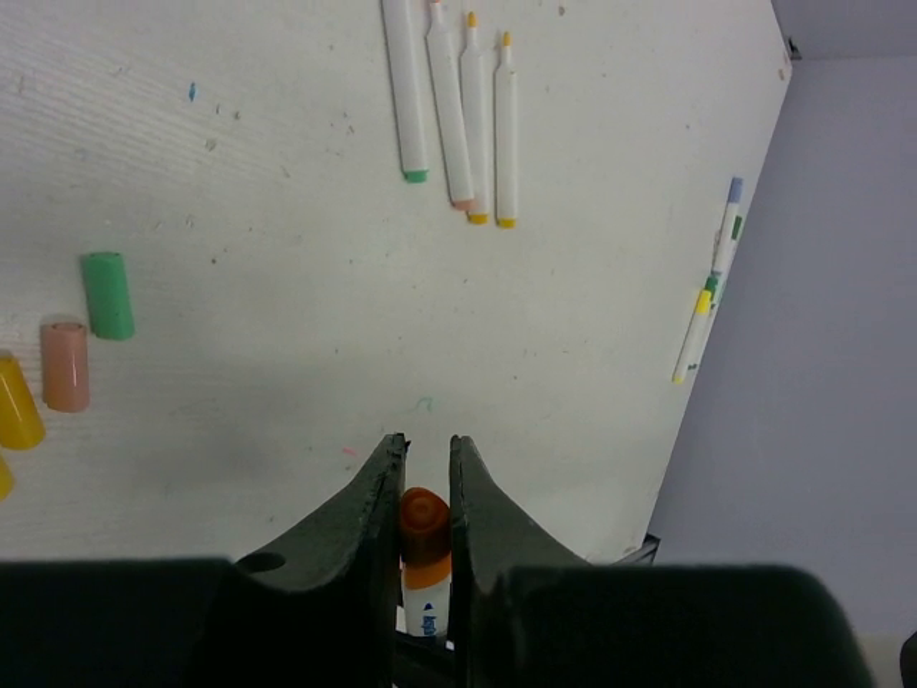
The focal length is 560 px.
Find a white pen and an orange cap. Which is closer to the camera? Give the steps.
White pen: pixel (444, 68), depth ≈ 28.3 cm
Orange cap: pixel (65, 361), depth ≈ 19.2 cm
Comparison: 19.2 < 28.3
Closer: orange cap
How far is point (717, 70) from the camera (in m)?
0.56
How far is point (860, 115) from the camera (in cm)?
72.6
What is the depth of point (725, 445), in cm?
80.0
